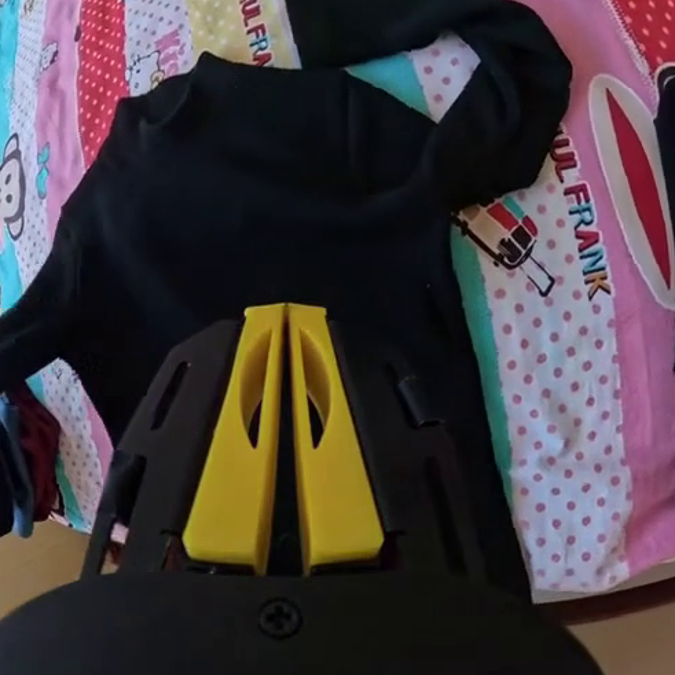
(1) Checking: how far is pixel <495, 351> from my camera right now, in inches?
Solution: 13.4 inches
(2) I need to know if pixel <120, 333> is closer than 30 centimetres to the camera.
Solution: no
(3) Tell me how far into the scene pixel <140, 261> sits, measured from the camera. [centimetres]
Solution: 39.5 centimetres
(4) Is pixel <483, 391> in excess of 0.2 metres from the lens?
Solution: yes
